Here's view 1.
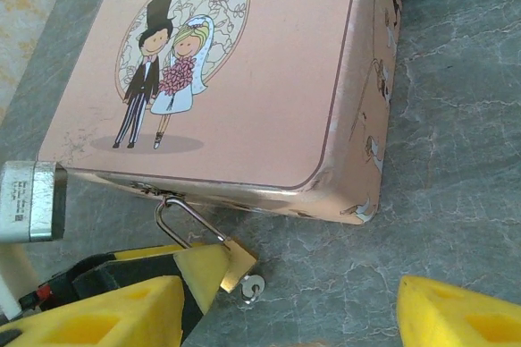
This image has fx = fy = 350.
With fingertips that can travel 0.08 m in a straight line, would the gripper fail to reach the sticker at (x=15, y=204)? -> Yes.
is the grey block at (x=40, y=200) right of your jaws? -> No.
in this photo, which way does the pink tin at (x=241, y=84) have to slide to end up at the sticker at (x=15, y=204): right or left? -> Left.
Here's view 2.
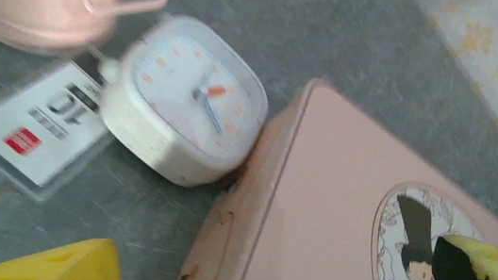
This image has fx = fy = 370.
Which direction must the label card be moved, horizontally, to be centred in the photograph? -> Right.
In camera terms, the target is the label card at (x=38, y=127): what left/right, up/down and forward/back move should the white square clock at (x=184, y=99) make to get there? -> Left by 0.070 m, then down by 0.016 m, then back by 0.027 m.
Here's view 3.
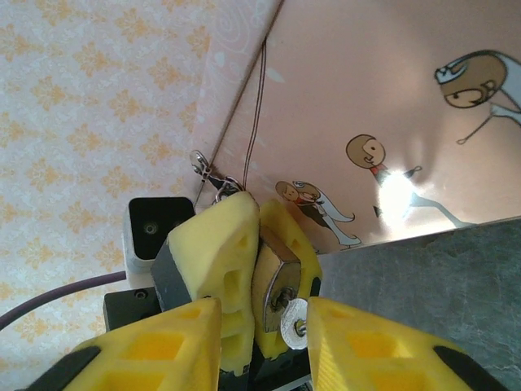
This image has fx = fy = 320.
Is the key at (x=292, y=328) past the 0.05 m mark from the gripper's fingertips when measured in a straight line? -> No.
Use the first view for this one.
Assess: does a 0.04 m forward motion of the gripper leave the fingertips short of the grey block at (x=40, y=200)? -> Yes.
